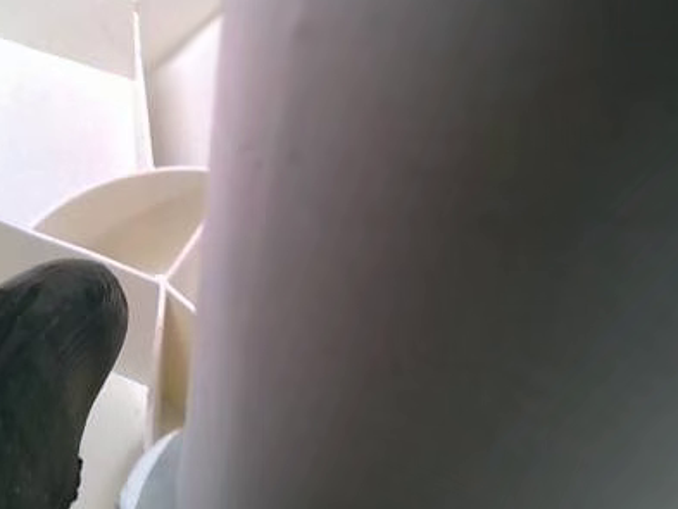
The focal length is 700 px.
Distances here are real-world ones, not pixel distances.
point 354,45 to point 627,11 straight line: 2.5cm.
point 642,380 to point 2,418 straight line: 5.5cm.
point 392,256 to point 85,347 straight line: 4.1cm.
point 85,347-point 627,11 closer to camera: Point 627,11.
